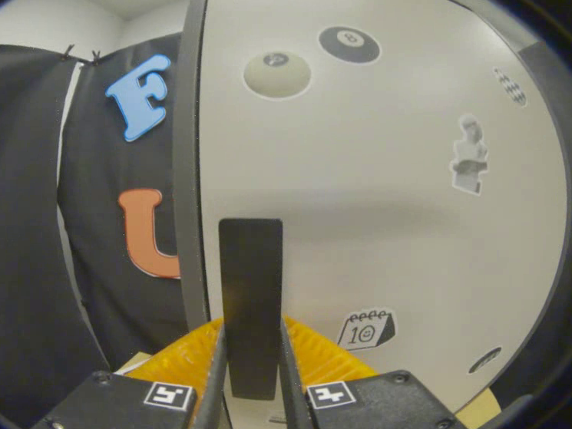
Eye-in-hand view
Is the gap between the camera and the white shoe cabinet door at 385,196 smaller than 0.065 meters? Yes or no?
No

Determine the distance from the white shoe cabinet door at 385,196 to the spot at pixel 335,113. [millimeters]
approx 70 millimeters

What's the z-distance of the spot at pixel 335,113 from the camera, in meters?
Roughly 0.151 meters from the viewpoint.

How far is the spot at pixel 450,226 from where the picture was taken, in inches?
Depth: 6.0 inches.

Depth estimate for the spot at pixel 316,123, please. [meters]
The camera is 0.151 meters from the spot at pixel 316,123.

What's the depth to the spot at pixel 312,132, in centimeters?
It's about 15.2 centimeters away.

